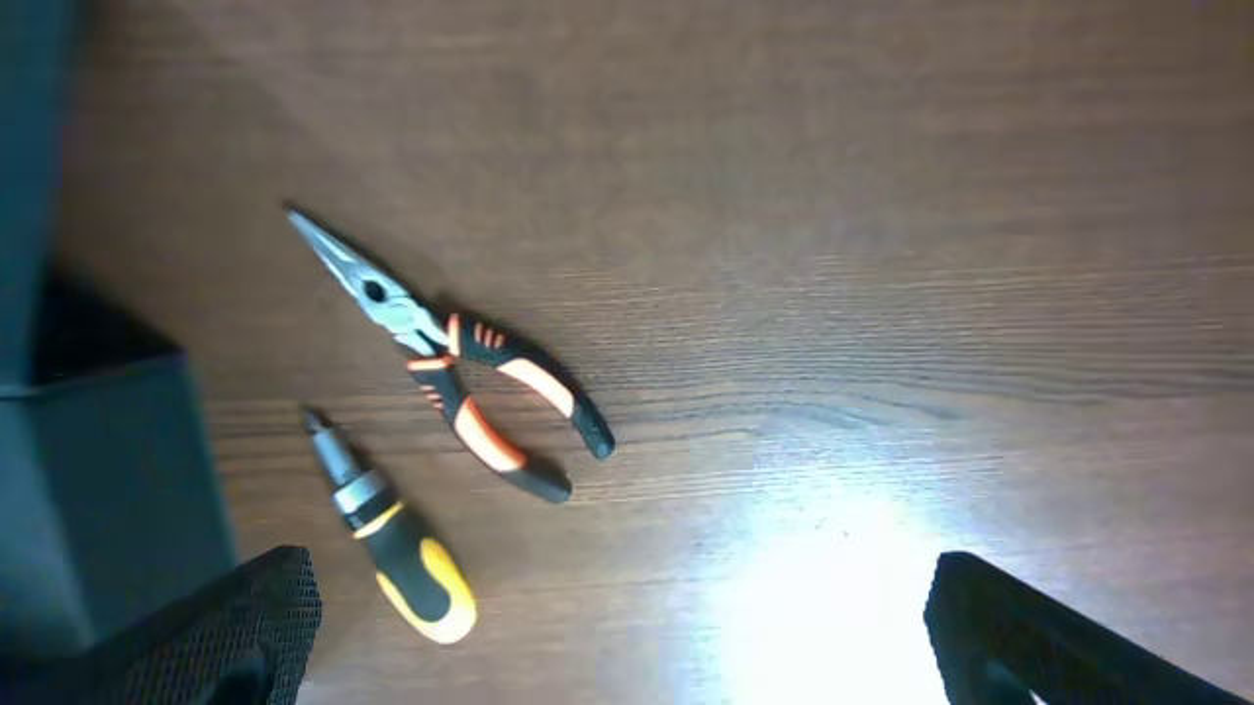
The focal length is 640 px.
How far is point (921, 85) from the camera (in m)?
0.277
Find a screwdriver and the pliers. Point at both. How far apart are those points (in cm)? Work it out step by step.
Screwdriver: at (420, 578), depth ≈ 27.3 cm
Pliers: at (437, 339), depth ≈ 26.8 cm
Gap in the image plane ≈ 10.3 cm
Depth gap = 27.3 - 26.8 = 0.5 cm
Straight-line distance = sqrt(gap in the image plane^2 + depth gap^2) = sqrt(10.3^2 + 0.5^2) = 10.3 cm
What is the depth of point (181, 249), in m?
0.269
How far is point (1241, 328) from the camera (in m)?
0.309
